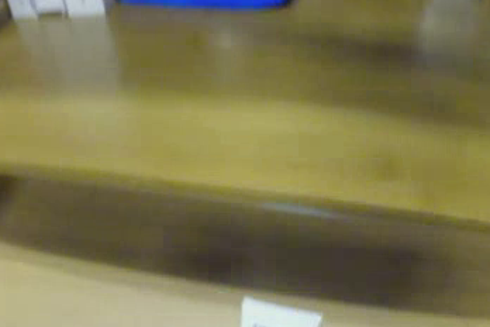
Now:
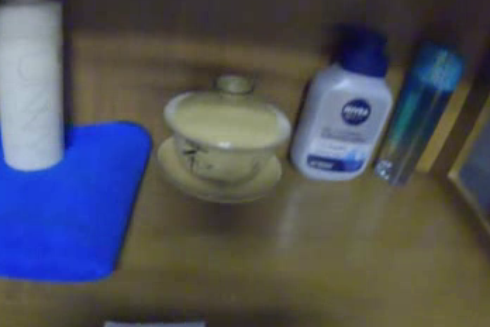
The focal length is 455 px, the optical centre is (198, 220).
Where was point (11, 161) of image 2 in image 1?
out of view
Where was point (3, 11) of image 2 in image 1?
out of view
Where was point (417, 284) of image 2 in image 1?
out of view
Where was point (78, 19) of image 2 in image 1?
out of view
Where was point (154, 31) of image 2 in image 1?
out of view
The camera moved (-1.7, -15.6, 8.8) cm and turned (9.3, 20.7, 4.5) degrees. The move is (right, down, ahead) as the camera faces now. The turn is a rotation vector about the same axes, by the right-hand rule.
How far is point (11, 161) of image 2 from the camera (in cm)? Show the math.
Same point in image 1: out of view, so can't triangulate
Depth ≈ 25.7 cm
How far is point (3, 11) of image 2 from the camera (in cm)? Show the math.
Same point in image 1: out of view, so can't triangulate
Depth ≈ 19.0 cm
